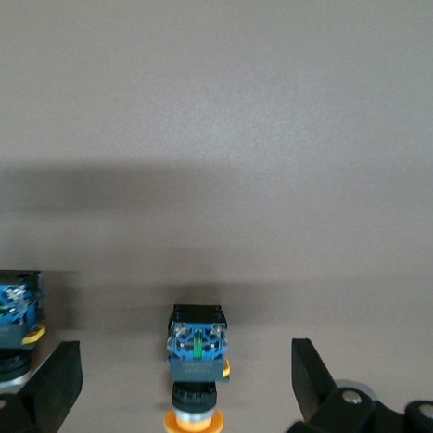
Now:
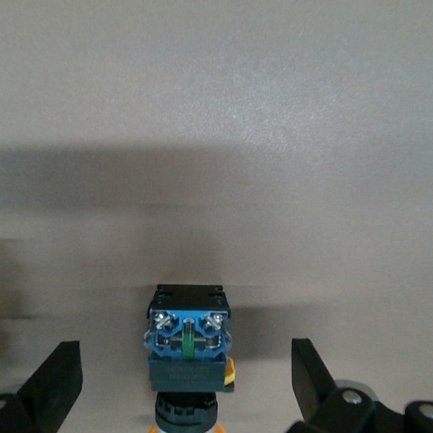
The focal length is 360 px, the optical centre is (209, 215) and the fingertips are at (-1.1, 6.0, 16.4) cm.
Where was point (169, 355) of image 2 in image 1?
[184, 355]
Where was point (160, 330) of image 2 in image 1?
[178, 337]
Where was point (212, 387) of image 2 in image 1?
[214, 378]
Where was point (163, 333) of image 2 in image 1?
[180, 339]
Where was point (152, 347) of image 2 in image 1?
[172, 349]
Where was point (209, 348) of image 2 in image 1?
[212, 350]
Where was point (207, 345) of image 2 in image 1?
[210, 348]
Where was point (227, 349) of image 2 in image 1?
[224, 350]
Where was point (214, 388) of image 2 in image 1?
[215, 378]
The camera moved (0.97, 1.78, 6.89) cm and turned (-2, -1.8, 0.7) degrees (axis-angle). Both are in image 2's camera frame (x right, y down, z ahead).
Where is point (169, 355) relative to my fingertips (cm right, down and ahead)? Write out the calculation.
Same point in image 1: (184, 355)
Lens distortion: small
Without the rotation = (184, 355) rotated by (2, 1.8, -0.7) degrees = (197, 341)
Disparity in x = 197 − 169 = 28 px
Pixels from centre = 197 − 209 = -12 px
Depth = (focal length × move right − pixels from centre × move ahead) / disparity = (360 × 0.97 − (-12) × 6.89) / 28 = (349.2 − (-82.68)) / 28 = 431.88 / 28 = 15.4 cm
Right of the camera = (x − centre x) × depth / focal length = (169 − 209) × 15.4 / 360 = -1.7 cm
Down from the camera = (y − centre y) × depth / focal length = (355 − 215) × 15.4 / 360 = 6.0 cm
From the fingertips = (right, down, depth) − fingertips = (-1.7, 6.0, 15.4) − (-1.1, 6.0, 16.4) = (-0.6, 0.0, -1.0) cm
Between the fingers? yes
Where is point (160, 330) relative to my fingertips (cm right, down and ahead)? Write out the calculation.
Same point in image 1: (178, 337)
Lens distortion: small
Without the rotation = (178, 337) rotated by (2, 1.8, -0.7) degrees = (191, 323)
Disparity in x = 191 − 160 = 31 px
Pixels from centre = 191 − 209 = -18 px
Depth = (focal length × move right − pixels from centre × move ahead) / disparity = (360 × 0.97 − (-18) × 6.89) / 31 = (349.2 − (-124.02)) / 31 = 473.22 / 31 = 15.3 cm
Right of the camera = (x − centre x) × depth / focal length = (160 − 209) × 15.3 / 360 = -2.1 cm
Down from the camera = (y − centre y) × depth / focal length = (330 − 215) × 15.3 / 360 = 4.9 cm
From the fingertips = (right, down, depth) − fingertips = (-2.1, 4.9, 15.3) − (-1.1, 6.0, 16.4) = (-1.0, -1.1, -1.1) cm
Between the fingers? maybe
